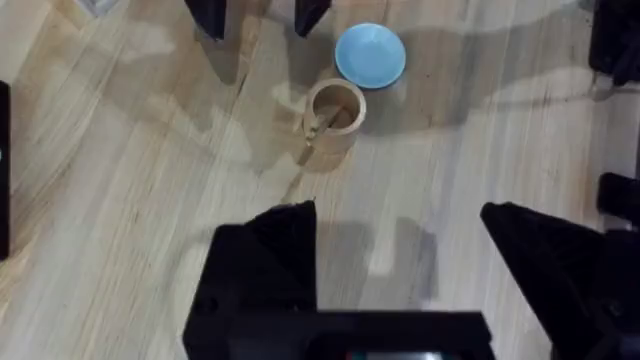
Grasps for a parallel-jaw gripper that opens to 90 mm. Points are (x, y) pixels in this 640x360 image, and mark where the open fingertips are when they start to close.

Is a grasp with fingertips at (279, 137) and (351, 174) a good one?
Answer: No

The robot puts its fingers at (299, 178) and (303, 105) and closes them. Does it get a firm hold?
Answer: No

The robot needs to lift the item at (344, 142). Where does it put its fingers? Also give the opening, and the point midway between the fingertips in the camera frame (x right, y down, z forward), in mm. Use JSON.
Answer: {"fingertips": [[295, 108], [369, 129]], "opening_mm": 77, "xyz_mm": [16, -65, 366]}

